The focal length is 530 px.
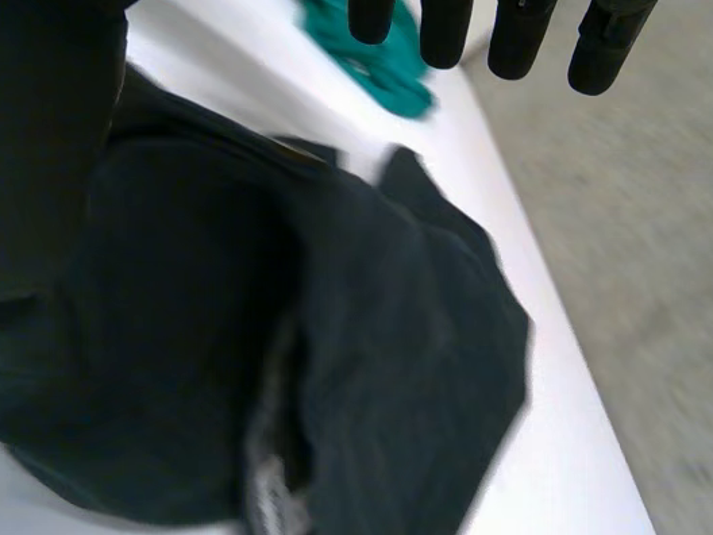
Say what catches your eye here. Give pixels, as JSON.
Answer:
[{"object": "cloth", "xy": [363, 342]}]

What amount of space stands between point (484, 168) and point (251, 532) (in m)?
0.68

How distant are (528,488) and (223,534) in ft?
1.01

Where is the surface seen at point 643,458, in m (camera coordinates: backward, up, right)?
(-0.674, -0.239, 0.359)

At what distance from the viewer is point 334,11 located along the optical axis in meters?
0.54

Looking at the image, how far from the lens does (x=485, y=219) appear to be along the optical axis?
0.70 meters

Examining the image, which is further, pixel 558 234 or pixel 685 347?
pixel 558 234

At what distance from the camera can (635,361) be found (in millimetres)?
707

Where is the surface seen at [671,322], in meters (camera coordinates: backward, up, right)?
(-0.688, -0.070, 0.404)

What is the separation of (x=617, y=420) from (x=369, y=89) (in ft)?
1.73

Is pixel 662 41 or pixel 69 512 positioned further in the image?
pixel 662 41

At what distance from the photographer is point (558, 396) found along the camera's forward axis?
60.6 cm

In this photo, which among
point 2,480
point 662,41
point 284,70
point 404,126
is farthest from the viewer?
point 662,41

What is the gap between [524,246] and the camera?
785 mm

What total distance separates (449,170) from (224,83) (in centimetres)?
34.8

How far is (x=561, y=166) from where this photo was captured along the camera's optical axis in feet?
2.77

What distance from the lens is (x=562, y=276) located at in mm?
800

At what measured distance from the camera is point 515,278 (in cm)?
68.1
